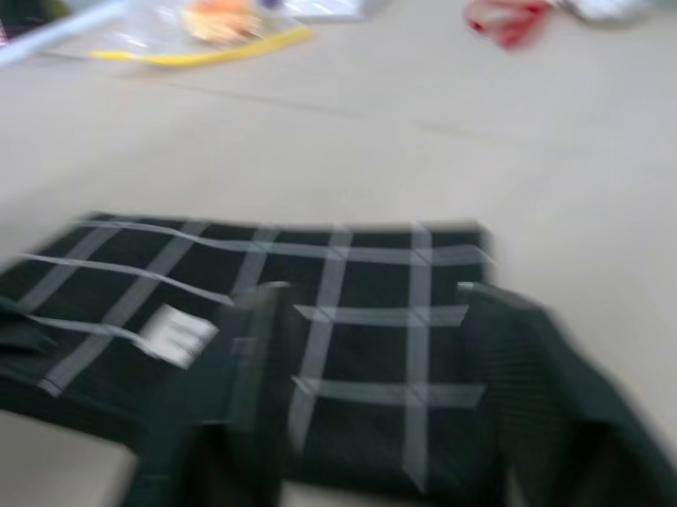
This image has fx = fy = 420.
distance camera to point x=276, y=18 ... 49.9 centimetres
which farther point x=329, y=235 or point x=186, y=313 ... Point x=329, y=235
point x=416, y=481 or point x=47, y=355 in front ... Point x=416, y=481
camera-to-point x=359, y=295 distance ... 17.4 centimetres
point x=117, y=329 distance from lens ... 17.7 centimetres
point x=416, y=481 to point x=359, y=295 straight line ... 7.5 centimetres
